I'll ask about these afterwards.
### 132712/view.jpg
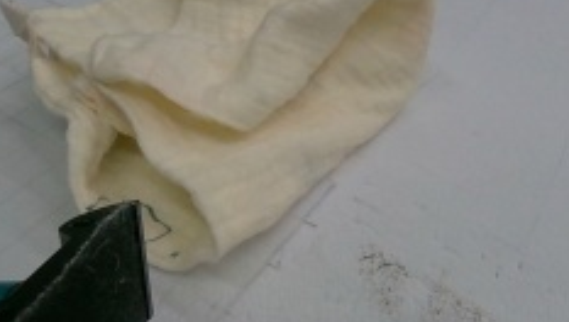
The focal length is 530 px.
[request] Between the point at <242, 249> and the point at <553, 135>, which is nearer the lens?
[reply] the point at <242, 249>
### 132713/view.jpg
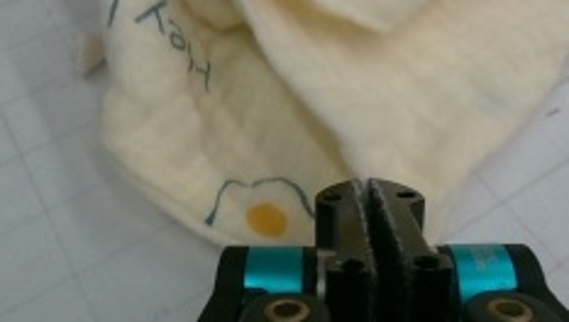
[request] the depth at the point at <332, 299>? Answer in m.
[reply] about 0.076m
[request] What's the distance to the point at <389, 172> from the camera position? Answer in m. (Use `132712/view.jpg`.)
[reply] about 0.221m
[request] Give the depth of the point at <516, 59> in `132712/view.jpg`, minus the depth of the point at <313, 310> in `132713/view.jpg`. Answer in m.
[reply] 0.221m
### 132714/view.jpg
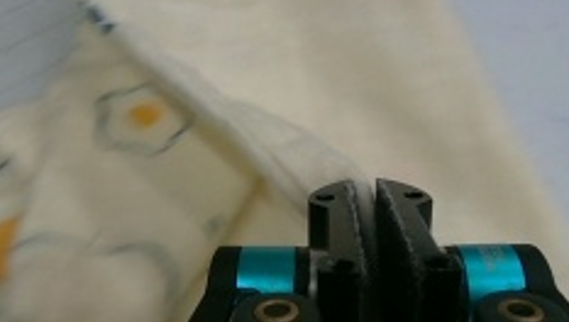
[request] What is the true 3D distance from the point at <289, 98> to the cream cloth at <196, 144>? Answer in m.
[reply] about 0.036m
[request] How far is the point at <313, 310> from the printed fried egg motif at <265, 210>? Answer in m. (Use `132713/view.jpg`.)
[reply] about 0.046m
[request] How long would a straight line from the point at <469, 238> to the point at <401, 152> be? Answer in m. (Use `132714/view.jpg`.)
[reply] about 0.035m
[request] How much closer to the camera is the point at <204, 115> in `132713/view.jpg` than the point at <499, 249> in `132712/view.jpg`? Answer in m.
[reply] 0.062m
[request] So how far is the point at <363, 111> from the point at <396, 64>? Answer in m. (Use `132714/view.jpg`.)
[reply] about 0.022m
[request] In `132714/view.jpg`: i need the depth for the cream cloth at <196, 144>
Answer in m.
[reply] about 0.164m
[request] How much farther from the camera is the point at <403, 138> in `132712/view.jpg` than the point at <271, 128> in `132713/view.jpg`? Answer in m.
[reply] 0.111m
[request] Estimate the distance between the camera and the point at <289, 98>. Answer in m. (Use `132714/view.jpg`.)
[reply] about 0.180m
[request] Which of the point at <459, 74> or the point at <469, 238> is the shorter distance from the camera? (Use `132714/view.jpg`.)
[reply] the point at <469, 238>
